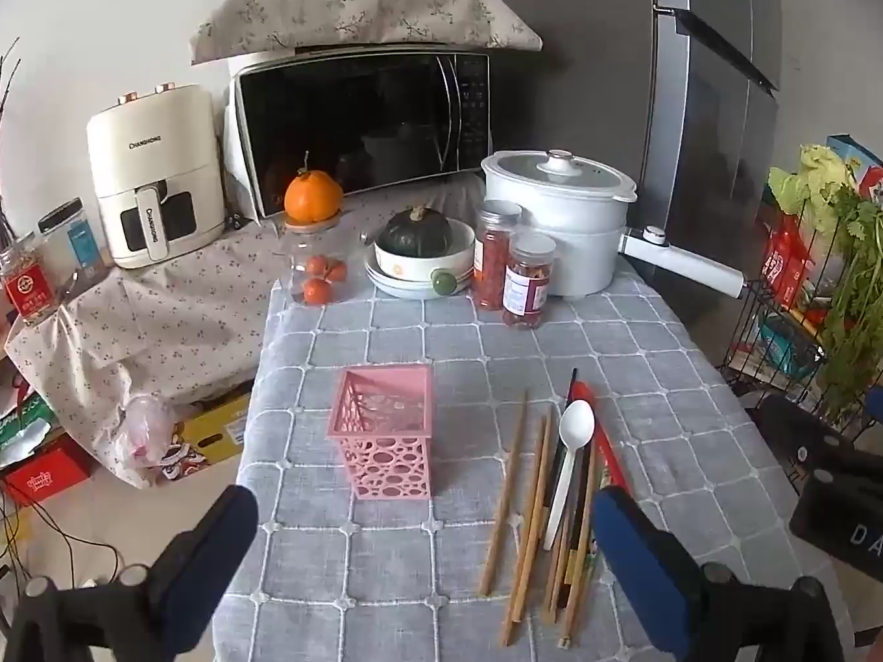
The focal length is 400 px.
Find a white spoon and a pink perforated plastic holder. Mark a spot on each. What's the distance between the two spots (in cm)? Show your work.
White spoon: pixel (579, 420), depth: about 37.7 cm
Pink perforated plastic holder: pixel (381, 420), depth: about 36.8 cm
Offset across the image: about 19.5 cm
Depth offset = 37.7 - 36.8 = 0.9 cm
Total distance = sqrt(offset across the image^2 + depth offset^2) = sqrt(19.5^2 + 0.9^2) = 19.5 cm
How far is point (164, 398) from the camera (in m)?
0.585
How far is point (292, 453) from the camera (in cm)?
38.0
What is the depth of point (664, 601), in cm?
6.4
